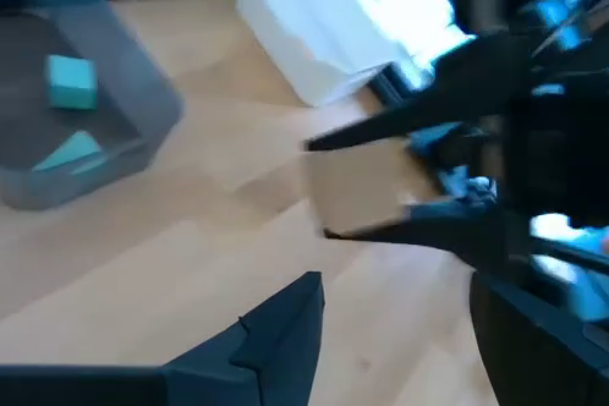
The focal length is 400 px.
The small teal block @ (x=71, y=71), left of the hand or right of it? Left
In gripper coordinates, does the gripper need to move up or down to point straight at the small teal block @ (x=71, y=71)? Up
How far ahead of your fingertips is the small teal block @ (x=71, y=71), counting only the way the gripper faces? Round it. 26 centimetres
